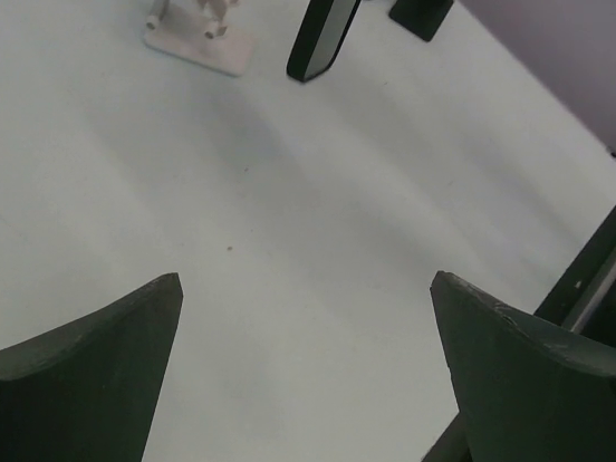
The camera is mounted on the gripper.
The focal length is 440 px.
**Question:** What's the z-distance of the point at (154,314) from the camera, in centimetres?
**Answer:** Roughly 12.4 centimetres

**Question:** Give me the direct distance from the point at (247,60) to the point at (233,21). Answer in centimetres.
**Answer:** Roughly 6.1 centimetres

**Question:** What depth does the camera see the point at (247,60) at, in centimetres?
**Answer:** Roughly 48.3 centimetres

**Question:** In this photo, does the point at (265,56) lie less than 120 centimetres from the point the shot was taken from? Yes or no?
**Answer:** Yes

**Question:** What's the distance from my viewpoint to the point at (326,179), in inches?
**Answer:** Roughly 17.9 inches

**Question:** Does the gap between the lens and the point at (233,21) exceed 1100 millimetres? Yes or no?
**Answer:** No

